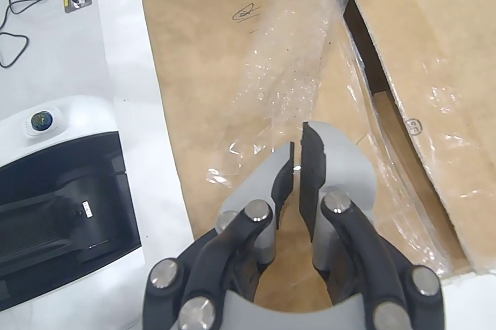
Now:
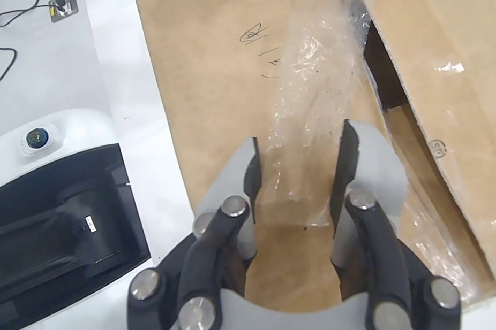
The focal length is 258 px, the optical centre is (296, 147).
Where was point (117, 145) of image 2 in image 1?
[116, 133]
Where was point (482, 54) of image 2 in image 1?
[462, 40]
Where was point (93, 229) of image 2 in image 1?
[89, 214]
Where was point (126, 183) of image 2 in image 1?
[124, 172]
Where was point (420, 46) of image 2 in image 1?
[401, 30]
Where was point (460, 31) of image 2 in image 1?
[441, 17]
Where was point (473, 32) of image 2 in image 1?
[454, 20]
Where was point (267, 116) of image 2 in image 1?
[251, 87]
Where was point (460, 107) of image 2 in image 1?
[437, 88]
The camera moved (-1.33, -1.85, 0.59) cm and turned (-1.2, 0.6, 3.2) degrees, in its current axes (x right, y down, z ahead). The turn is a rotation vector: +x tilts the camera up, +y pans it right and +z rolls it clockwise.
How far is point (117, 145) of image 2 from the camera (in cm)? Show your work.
Same point in image 1: (116, 133)
Lens distortion: small
With the camera's turn undone = (116, 133) rotated by (1.2, -0.6, -3.2) degrees = (111, 138)
Shift in y = 138 − 145 = -7 px, too small to triangulate
Depth by eye ≈ 59.7 cm
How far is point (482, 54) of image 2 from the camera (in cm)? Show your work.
Same point in image 1: (462, 40)
Lens distortion: too large to triangulate
Depth by eye ≈ 13.5 cm
